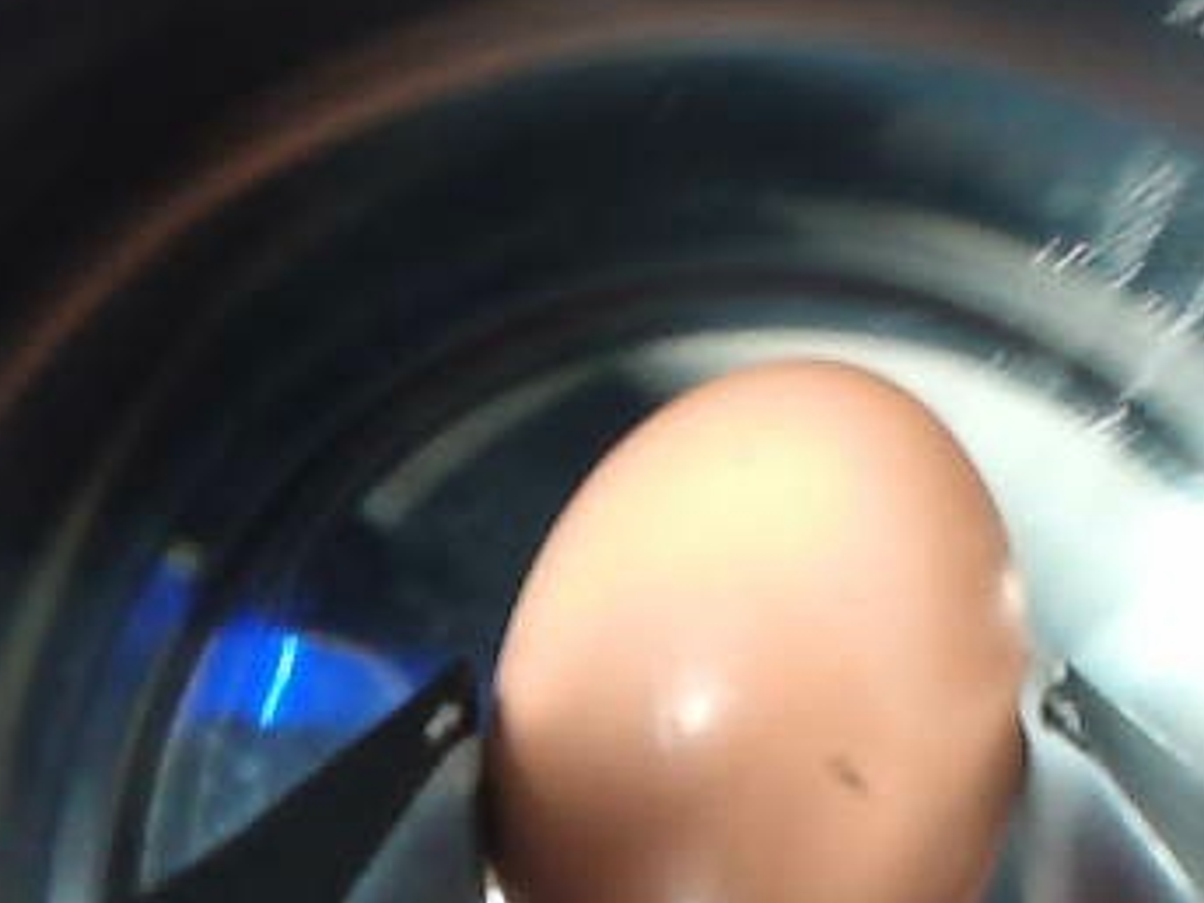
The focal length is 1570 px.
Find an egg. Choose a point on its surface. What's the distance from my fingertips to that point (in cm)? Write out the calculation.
Where the fingertips would meet: pixel (754, 701), depth: about 13.4 cm
Egg: pixel (754, 750), depth: about 10.6 cm
Forward = object depth - fingertip depth = 10.6 - 13.4 = -2.8 cm
Right of the fingertips: about 0.0 cm
Down from the fingertips: about -0.2 cm
Distance = sqrt(forward^2 + right^2 + down^2) = sqrt((-2.8)^2 + 0.0^2 + (-0.2)^2) = 2.8 cm
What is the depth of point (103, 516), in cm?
18.3
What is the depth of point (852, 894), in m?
0.10
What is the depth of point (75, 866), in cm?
18.1
